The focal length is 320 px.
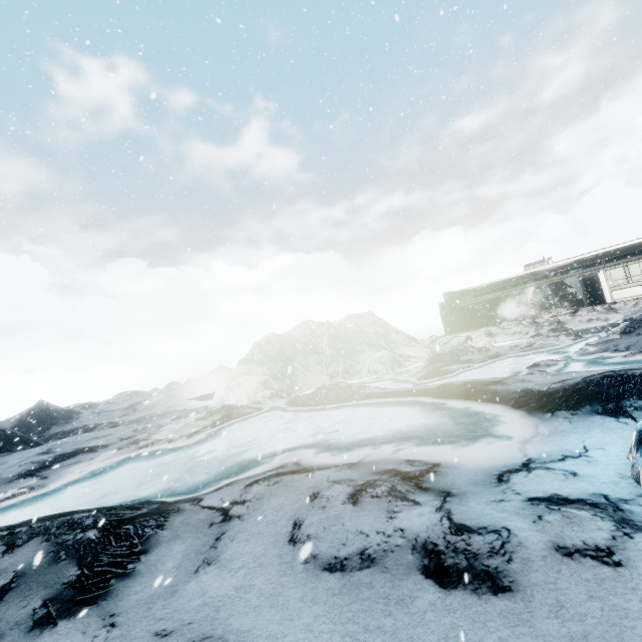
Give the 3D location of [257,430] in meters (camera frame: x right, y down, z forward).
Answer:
(-3.04, 5.24, 15.31)

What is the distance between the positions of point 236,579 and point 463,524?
313 centimetres

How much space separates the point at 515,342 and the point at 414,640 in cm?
2428

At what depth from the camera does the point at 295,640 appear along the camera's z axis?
10.6 ft

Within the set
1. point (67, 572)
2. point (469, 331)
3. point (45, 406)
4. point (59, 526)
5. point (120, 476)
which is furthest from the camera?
point (45, 406)

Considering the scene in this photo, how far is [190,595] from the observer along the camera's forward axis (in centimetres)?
428

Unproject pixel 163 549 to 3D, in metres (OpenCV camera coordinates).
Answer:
(-2.80, 4.04, 5.69)

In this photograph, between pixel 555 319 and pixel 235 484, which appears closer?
pixel 235 484

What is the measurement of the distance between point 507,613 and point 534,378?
9.68 meters

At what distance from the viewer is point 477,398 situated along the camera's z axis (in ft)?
35.6

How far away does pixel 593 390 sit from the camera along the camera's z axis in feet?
25.5

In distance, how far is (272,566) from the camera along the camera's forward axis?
174 inches

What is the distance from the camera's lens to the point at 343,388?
17125mm

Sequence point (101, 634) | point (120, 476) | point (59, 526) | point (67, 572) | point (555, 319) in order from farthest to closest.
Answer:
point (555, 319)
point (120, 476)
point (59, 526)
point (67, 572)
point (101, 634)

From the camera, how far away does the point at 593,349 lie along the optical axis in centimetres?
1484

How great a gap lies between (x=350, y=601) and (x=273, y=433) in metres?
10.9

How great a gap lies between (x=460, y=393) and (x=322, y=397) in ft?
24.1

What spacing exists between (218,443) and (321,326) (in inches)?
817

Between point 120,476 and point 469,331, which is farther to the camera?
point 469,331

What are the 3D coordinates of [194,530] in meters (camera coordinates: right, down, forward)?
(-2.43, 4.00, 6.14)

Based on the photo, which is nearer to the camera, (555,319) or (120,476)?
(120,476)

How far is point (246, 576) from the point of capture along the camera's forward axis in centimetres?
438

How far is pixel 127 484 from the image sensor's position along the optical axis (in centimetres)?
1170
